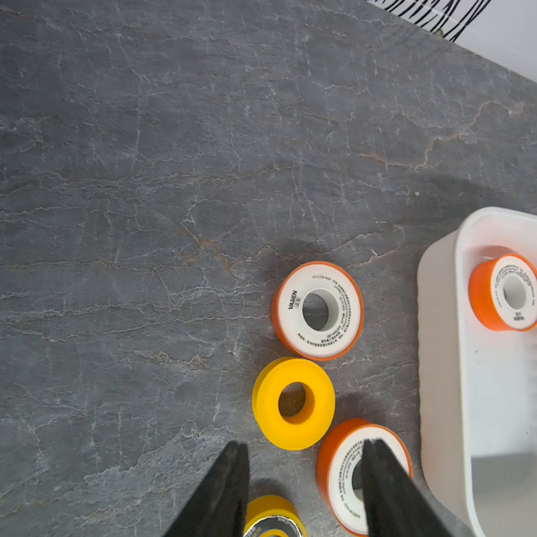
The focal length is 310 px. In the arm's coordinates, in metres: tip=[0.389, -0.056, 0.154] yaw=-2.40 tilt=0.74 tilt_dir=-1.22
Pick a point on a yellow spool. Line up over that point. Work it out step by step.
Yellow spool: at (293, 403)
Spot straight below the gripper: (241, 390)
Offset right in the image ≈ 0.041 m
Offset up in the image ≈ -0.010 m
Image right, in the arm's axes = (cos(yaw), sin(yaw)) = (cos(-2.40), sin(-2.40)) = (-0.737, -0.675)
Image up, in the arm's axes = (-sin(yaw), cos(yaw)) = (0.675, -0.737)
Move = offset right * image right + offset up * image up = 0.041 * (-0.737, -0.675) + (-0.010) * (0.675, -0.737) = (-0.037, -0.020) m
New position = tip + move = (0.389, -0.056) + (-0.037, -0.020) = (0.352, -0.076) m
Length of the move = sqrt((-0.037)^2 + (-0.020)^2) = 0.042 m
Already lined up (within 0.02 m)? 0.042 >= 0.02, so no
